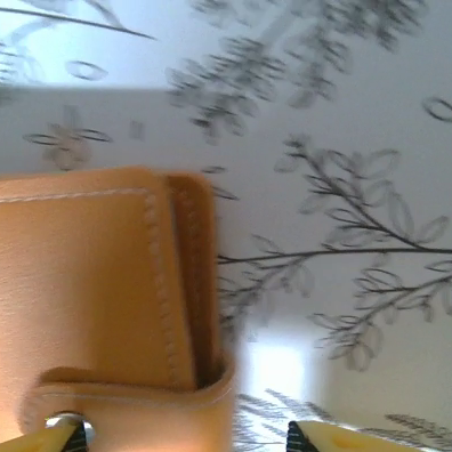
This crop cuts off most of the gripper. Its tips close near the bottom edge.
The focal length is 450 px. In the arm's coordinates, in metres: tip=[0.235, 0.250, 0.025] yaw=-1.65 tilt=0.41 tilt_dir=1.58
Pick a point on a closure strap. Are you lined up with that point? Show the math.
Closure strap: at (143, 405)
Spot straight below the gripper: (185, 443)
Gap right in the image ≈ -0.007 m
Gap up in the image ≈ 0.011 m
Image right, in the arm's axes = (cos(yaw), sin(yaw)) = (cos(-1.65), sin(-1.65)) = (-0.079, -0.997)
Image up, in the arm's axes = (-sin(yaw), cos(yaw)) = (0.997, -0.079)
Move = gap right · image right + gap up · image up = -0.007 · (-0.079, -0.997) + 0.011 · (0.997, -0.079) = (0.012, 0.006) m
Target = tip + move = (0.235, 0.250) + (0.012, 0.006) = (0.247, 0.256) m
Length of the move = √(0.012² + 0.006²) = 0.013 m
Lined up (within 0.02 m)? 0.013 < 0.02, so yes
